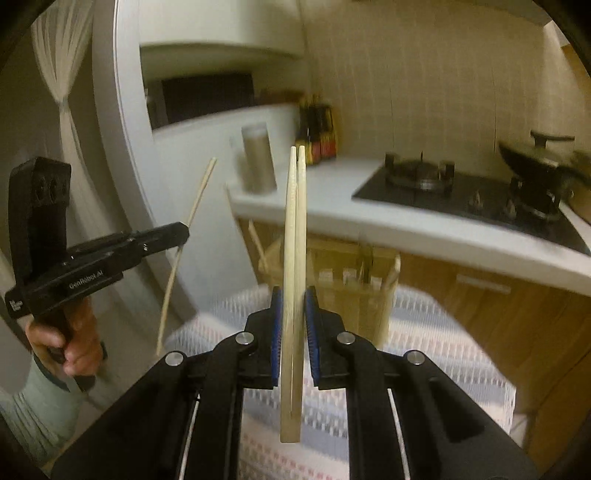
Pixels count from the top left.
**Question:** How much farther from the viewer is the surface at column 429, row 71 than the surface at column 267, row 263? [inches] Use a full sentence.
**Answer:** From the viewpoint, the surface at column 429, row 71 is farther than the surface at column 267, row 263 by approximately 10.0 in.

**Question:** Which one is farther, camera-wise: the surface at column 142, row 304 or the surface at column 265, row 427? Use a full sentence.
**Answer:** Of the surface at column 142, row 304 and the surface at column 265, row 427, the more distant from the viewpoint is the surface at column 142, row 304.

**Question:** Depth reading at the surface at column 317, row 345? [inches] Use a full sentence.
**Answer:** Measured from the camera, the surface at column 317, row 345 is 3.1 in away.

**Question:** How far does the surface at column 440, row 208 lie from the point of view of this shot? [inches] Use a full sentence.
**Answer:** The distance from the camera to the surface at column 440, row 208 comes out to 16.7 in.

